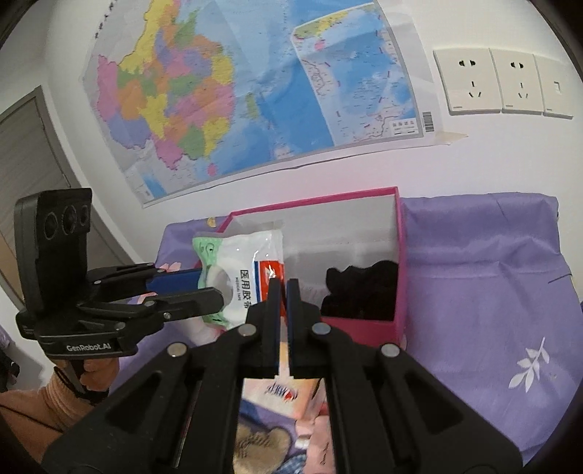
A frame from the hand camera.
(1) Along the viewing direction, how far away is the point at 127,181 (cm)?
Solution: It's roughly 70.8 cm from the lens.
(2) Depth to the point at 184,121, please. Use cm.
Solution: I'd say 40.1 cm.
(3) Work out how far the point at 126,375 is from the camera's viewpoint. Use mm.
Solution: About 292 mm.
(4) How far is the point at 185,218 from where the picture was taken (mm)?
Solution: Its depth is about 659 mm.
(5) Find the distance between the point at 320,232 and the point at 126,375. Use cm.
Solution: Looks like 47.2 cm.
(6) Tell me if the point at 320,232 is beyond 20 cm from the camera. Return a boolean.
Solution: True
